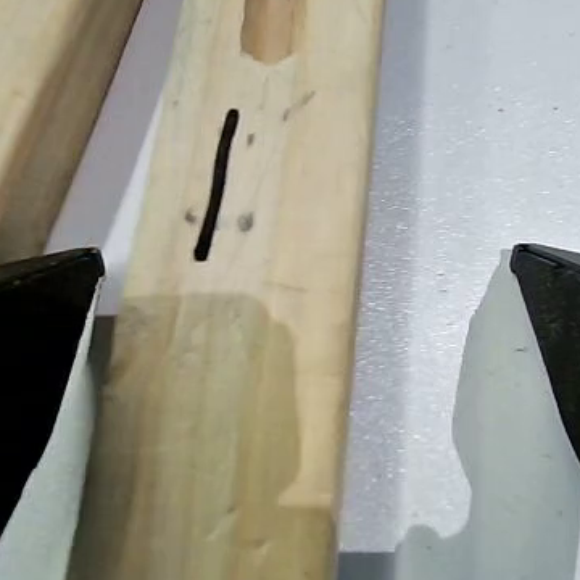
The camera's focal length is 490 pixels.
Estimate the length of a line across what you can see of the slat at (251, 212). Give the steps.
True span ≈ 4.0 cm
Endpoints: (146, 203), (362, 222)
Apparent span = √((362 − 146)² + (222 − 203)²) = 217 px
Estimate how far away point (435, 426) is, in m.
0.099
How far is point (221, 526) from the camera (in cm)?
7.2
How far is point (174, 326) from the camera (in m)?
0.082
